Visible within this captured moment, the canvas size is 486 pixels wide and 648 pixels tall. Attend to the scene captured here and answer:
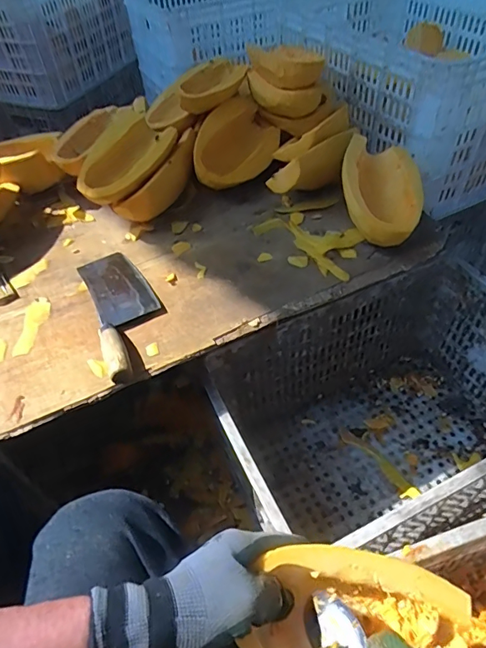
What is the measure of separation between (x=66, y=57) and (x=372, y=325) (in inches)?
37.86

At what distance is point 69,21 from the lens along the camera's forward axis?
0.997 metres

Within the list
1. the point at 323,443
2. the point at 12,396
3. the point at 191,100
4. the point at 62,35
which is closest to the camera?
the point at 12,396

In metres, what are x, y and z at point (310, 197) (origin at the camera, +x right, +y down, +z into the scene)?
(0.116, -0.216, 0.762)

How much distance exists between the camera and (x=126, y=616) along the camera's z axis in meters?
0.276

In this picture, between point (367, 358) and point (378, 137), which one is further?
point (367, 358)

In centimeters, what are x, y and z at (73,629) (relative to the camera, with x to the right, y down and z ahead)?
(-10.3, 18.6, 27.1)

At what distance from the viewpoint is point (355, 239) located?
69.2 cm

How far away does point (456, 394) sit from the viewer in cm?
87.6

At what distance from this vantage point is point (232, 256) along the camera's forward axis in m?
0.688

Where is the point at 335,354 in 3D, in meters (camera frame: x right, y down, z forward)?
(0.174, 0.058, 0.832)

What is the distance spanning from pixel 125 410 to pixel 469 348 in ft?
2.148

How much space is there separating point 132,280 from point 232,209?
8.69 inches

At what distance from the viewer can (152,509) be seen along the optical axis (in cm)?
38.2

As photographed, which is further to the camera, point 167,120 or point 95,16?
point 95,16

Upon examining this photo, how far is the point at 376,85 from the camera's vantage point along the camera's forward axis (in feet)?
2.438

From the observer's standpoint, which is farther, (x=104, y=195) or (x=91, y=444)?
(x=91, y=444)

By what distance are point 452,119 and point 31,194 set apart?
0.709 m

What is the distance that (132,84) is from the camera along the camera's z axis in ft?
4.229

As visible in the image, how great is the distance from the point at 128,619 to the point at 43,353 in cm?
40.1

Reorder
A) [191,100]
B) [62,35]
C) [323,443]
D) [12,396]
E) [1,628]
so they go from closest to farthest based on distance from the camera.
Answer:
1. [1,628]
2. [12,396]
3. [191,100]
4. [323,443]
5. [62,35]

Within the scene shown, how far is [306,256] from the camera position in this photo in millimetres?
675

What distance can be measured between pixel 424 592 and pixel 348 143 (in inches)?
24.46
